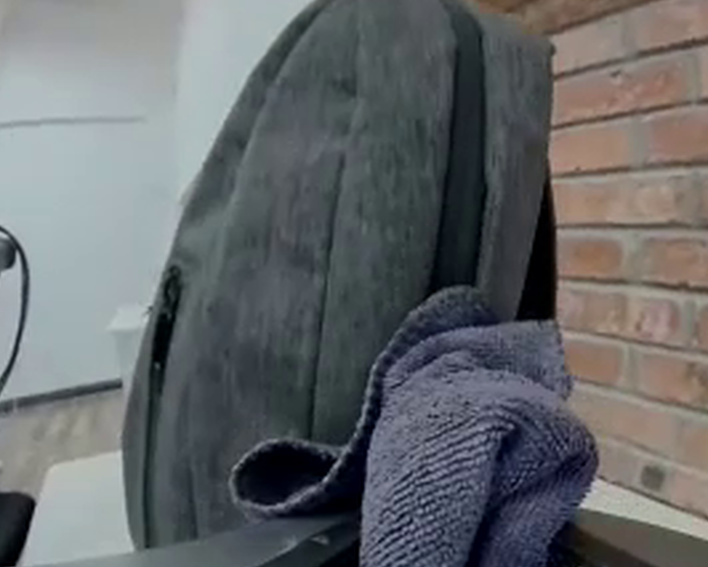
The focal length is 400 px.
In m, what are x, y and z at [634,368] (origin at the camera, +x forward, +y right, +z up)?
(0.337, 0.283, -0.087)

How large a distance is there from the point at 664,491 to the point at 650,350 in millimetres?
158

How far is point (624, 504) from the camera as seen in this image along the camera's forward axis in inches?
12.95

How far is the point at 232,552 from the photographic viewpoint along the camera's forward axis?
0.076m

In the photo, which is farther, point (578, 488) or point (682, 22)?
point (682, 22)

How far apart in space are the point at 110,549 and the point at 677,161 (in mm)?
722

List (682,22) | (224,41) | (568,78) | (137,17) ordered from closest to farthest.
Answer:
(682,22)
(568,78)
(224,41)
(137,17)

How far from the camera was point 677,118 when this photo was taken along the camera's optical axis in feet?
0.909

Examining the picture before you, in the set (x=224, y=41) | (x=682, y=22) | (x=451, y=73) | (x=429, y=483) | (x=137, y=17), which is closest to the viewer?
(x=429, y=483)

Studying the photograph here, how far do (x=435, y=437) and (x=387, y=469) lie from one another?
13mm

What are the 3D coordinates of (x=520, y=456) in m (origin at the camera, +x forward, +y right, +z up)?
(0.072, 0.033, -0.036)

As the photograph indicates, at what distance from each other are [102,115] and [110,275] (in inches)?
50.92

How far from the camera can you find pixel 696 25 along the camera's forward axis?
0.243 meters

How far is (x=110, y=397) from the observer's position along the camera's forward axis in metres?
3.170

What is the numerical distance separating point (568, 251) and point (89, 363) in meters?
3.830

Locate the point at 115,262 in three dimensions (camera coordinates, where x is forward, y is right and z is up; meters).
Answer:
(3.240, -1.971, 0.187)

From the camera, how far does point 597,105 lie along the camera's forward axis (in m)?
0.349

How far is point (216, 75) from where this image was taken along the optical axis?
4.550 feet

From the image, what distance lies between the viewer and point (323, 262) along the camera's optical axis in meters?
0.123

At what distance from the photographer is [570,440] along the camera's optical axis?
2.87 inches

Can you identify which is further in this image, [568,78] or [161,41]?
[161,41]

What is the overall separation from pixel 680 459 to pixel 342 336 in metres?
0.400

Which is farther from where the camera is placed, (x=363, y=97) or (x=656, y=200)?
(x=656, y=200)
